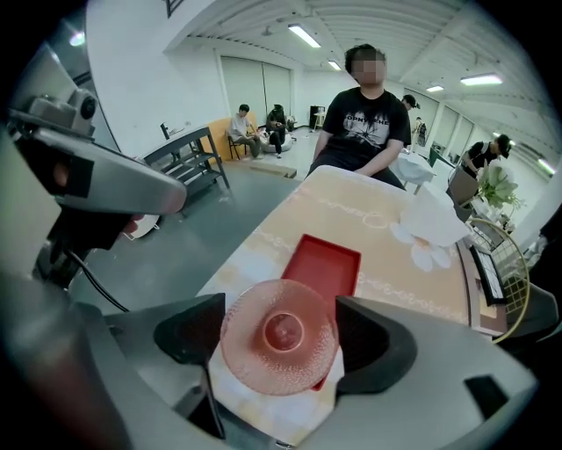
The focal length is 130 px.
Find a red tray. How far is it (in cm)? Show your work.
Pixel: (332, 257)
Endpoints: (291, 255), (355, 288)
Apparent size = sqrt((355 - 291)**2 + (288 - 255)**2) = 72 px
Actual size ~ 10.6 cm
Distance = focal length * actual size / apparent size = 130 * 10.6 / 72 = 19.1 cm
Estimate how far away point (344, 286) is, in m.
0.172
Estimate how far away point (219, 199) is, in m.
1.440
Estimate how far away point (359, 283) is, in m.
0.176
